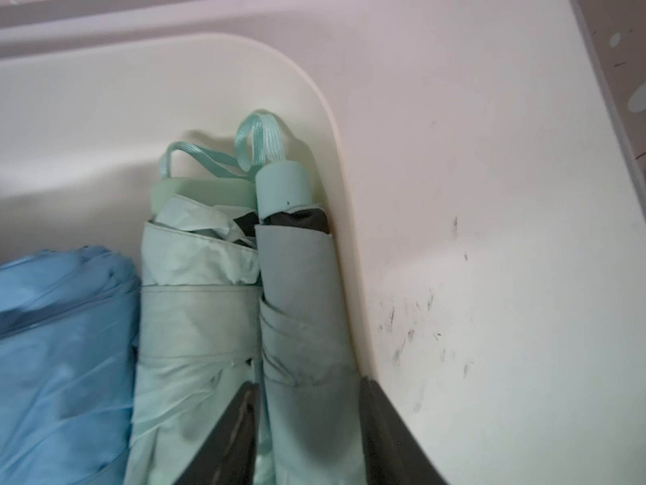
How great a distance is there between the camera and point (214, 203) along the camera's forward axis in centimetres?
12.5

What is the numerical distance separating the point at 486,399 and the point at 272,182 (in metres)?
0.18

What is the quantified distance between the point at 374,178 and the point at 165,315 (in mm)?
145

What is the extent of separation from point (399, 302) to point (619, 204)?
17.5 cm

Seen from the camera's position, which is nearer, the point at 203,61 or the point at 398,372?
the point at 203,61

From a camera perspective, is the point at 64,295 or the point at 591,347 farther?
the point at 591,347

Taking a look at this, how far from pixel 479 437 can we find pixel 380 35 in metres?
0.26

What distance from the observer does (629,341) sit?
194 mm

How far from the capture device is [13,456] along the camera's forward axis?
3.42 inches

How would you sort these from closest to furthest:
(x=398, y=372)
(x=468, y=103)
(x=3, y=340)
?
1. (x=3, y=340)
2. (x=398, y=372)
3. (x=468, y=103)

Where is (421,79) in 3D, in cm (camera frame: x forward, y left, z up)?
(20.2, -7.1, 11.1)

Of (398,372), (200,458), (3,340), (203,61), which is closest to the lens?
(200,458)

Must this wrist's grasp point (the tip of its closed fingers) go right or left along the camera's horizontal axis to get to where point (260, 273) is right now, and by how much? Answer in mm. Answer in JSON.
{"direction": "left", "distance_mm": 26}

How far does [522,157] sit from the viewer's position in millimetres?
203

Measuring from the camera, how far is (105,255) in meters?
0.11

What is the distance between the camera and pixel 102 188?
0.16 meters

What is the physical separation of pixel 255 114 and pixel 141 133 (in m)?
0.07

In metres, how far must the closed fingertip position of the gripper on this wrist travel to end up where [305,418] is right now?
0.01

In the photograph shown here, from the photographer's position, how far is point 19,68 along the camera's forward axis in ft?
0.33

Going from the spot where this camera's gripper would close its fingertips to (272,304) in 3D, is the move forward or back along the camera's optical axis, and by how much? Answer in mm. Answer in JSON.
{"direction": "forward", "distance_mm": 20}

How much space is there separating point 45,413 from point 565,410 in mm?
271

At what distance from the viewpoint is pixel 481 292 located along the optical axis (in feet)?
0.61

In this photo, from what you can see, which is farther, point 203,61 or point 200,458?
point 203,61

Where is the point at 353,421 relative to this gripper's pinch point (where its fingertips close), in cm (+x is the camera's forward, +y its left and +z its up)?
(0.5, -1.6, -1.1)

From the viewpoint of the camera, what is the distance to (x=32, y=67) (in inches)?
4.03

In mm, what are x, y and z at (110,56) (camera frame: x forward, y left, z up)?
(105, 87, 71)

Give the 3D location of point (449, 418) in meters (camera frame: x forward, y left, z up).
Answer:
(0.175, -0.078, -0.102)
